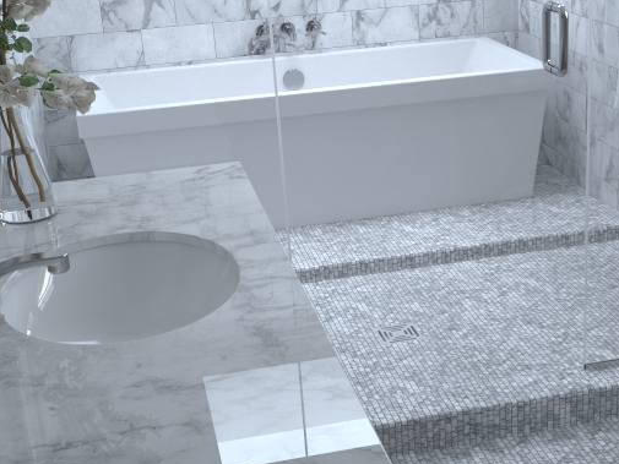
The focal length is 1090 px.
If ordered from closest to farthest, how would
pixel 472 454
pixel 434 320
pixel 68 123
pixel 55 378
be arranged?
pixel 55 378 < pixel 472 454 < pixel 434 320 < pixel 68 123

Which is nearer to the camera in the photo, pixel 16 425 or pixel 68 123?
pixel 16 425

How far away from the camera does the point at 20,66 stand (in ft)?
7.03

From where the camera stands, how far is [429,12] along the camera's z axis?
6.56 metres

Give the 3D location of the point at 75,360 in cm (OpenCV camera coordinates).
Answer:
(-35, 19, 163)

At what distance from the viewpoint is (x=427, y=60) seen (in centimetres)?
649

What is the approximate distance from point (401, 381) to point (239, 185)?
2.42 metres

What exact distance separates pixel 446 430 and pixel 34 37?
4.53m

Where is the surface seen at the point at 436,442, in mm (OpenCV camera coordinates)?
(349, 578, 2953)

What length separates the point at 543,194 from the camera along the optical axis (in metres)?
6.04

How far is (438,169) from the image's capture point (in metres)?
5.80

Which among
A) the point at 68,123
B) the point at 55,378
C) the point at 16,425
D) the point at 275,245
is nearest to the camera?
the point at 16,425

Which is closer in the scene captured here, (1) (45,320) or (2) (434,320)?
(1) (45,320)

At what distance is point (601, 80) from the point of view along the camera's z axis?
598cm

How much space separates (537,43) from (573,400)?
12.8 ft

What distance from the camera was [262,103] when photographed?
5686mm

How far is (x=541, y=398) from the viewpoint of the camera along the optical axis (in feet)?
9.77

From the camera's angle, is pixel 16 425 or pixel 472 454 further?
pixel 472 454

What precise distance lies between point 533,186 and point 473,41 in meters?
1.04

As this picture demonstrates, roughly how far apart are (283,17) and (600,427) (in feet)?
13.2

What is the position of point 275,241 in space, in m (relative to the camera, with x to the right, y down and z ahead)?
(-0.06, 0.02, 2.06)

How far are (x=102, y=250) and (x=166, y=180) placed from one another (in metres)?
0.38

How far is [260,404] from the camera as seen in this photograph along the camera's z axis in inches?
57.1
